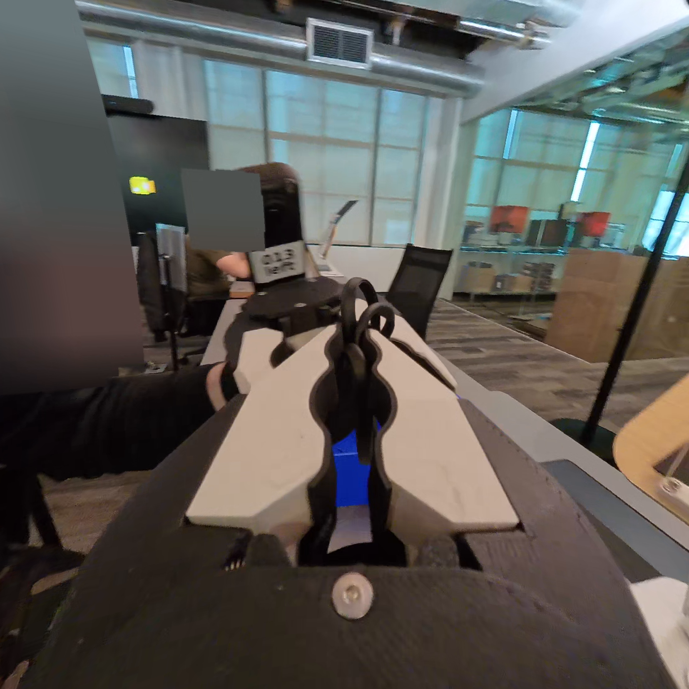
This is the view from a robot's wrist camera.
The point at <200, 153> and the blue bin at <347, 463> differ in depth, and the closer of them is the blue bin at <347, 463>.
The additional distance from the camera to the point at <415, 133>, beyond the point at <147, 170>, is 6.0 feet.
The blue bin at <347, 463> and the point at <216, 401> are 0.6 feet apart.
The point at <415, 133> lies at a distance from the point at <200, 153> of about 10.4 feet.
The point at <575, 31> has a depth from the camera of 10.1 feet.
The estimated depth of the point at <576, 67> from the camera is 10.1 feet.
